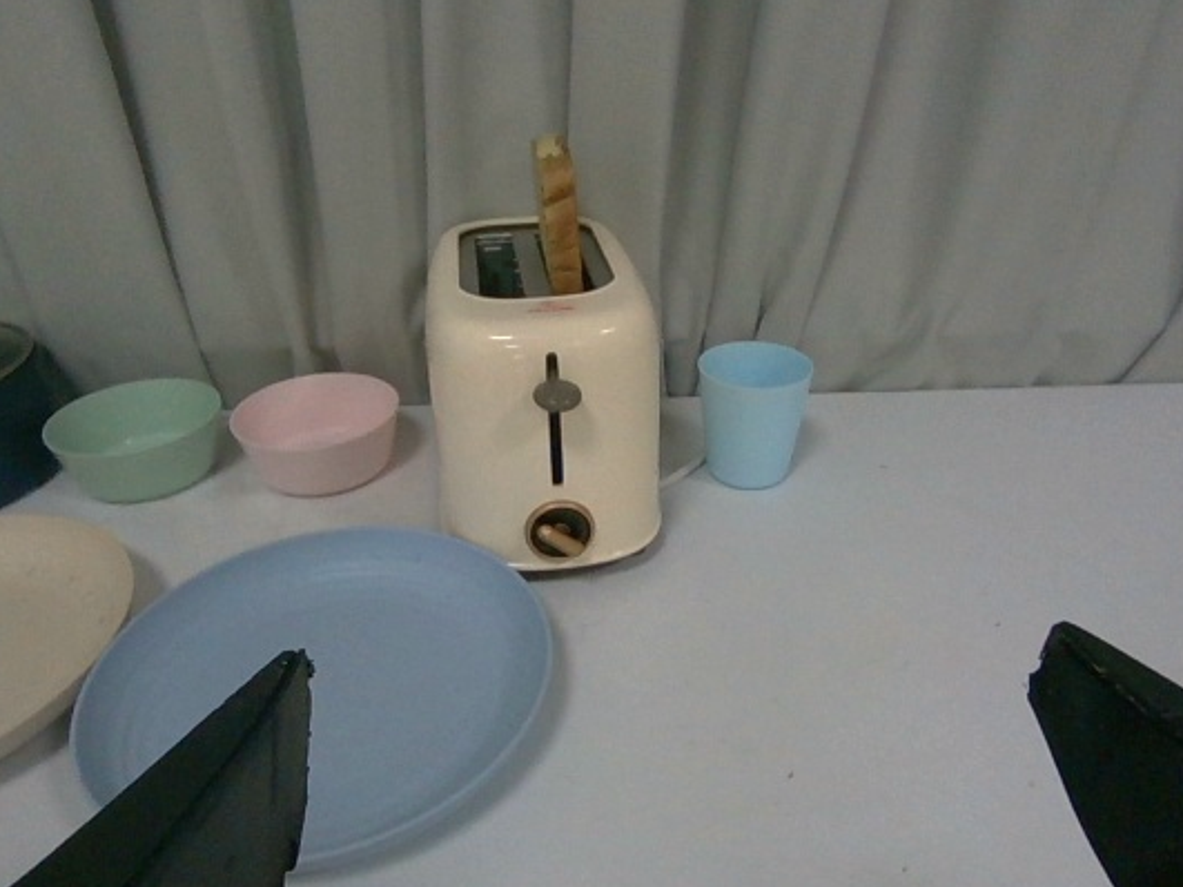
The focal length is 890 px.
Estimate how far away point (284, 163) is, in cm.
60.6
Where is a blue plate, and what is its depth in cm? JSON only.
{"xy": [426, 640], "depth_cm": 47.9}
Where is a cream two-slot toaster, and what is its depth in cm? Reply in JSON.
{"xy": [546, 379], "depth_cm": 46.2}
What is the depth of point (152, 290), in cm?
65.0
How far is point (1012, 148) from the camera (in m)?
0.62
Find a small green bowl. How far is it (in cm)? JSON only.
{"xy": [150, 451], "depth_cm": 59.2}
